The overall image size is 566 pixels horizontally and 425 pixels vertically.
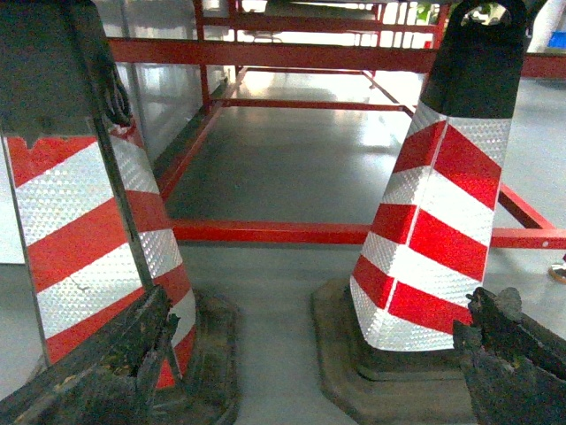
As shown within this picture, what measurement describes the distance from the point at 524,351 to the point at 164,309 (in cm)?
8.5

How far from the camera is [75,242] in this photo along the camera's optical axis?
1.385 ft

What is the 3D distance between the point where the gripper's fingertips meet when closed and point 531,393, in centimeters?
5.1

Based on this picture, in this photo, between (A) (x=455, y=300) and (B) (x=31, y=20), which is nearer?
(B) (x=31, y=20)

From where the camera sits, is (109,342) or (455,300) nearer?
(109,342)

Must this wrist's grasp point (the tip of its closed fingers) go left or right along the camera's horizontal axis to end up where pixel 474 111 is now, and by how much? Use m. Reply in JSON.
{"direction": "right", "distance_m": 0.230}

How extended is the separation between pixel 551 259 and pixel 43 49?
4.020 ft

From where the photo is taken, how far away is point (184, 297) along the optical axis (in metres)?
0.604

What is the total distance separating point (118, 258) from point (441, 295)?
484mm

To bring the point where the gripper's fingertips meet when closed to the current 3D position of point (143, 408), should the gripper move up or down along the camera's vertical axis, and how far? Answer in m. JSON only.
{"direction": "down", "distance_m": 0.021}

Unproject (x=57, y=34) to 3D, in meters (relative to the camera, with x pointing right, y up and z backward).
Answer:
(-0.222, 0.177, -0.338)

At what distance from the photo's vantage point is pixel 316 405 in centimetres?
63.2

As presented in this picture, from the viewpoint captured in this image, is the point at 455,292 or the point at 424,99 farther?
the point at 455,292

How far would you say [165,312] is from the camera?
91mm

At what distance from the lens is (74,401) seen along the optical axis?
0.065 meters

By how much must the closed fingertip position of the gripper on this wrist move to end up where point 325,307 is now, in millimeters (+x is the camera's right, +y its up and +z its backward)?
(67, -171, -695)

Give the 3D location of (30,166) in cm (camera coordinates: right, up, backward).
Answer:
(-28.0, 5.8, -38.3)

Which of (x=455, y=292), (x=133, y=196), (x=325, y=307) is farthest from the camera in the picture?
(x=325, y=307)

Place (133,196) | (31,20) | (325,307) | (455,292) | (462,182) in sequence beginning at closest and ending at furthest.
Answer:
(31,20) → (133,196) → (462,182) → (455,292) → (325,307)

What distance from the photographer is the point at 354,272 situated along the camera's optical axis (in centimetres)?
74.7

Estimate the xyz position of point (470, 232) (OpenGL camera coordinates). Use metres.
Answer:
(0.270, -0.017, -0.535)

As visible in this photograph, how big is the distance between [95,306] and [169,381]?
0.174m

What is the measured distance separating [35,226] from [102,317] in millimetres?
139

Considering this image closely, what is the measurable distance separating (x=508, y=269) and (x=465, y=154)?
2.136ft

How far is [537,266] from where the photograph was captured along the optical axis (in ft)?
3.251

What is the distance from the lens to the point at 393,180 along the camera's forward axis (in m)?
0.604

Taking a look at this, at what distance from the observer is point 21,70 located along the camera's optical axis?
34.6cm
